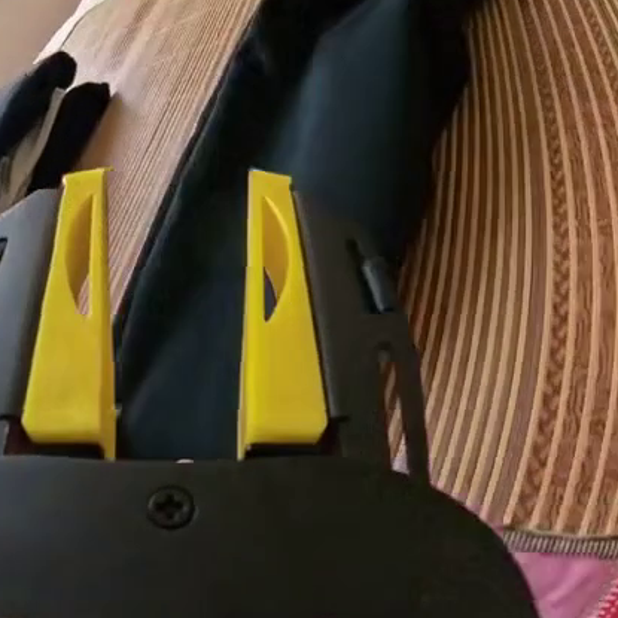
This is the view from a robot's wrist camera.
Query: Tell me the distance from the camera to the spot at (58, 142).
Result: Approximately 48.0 cm.
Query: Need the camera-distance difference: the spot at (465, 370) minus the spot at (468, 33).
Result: Approximately -6.3 cm.
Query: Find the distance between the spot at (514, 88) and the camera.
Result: Approximately 26.0 cm.
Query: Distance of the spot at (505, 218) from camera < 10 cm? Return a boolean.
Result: False
